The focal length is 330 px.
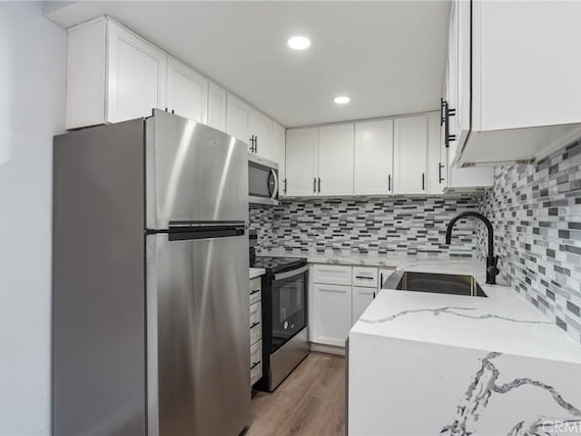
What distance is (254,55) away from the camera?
1.88 meters

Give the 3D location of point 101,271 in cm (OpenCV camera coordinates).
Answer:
(-81, 23, 143)

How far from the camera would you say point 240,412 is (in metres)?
1.87

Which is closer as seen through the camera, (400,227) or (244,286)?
(244,286)

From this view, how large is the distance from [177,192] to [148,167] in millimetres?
154

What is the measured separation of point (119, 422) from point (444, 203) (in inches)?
117

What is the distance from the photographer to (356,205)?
135 inches

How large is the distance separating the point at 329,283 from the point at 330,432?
125 centimetres

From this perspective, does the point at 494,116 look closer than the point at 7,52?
Yes

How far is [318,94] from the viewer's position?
8.08 ft

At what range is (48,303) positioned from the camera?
159cm

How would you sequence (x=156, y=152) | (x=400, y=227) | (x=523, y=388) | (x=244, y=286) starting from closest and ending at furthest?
1. (x=523, y=388)
2. (x=156, y=152)
3. (x=244, y=286)
4. (x=400, y=227)

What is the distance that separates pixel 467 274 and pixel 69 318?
2113mm

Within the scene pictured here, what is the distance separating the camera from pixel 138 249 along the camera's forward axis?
1.34 metres

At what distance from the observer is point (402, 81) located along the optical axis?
2200mm

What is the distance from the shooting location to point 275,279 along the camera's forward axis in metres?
2.44

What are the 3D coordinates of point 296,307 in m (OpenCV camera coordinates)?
(0.05, 0.77, 2.83)

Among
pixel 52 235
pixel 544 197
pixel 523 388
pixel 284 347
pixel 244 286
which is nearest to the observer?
pixel 523 388

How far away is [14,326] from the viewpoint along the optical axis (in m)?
1.46

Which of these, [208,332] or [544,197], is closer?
[544,197]

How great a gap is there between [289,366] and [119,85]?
228 cm

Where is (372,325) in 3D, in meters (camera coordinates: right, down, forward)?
(0.24, 0.31, 0.96)

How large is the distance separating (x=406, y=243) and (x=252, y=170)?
175cm
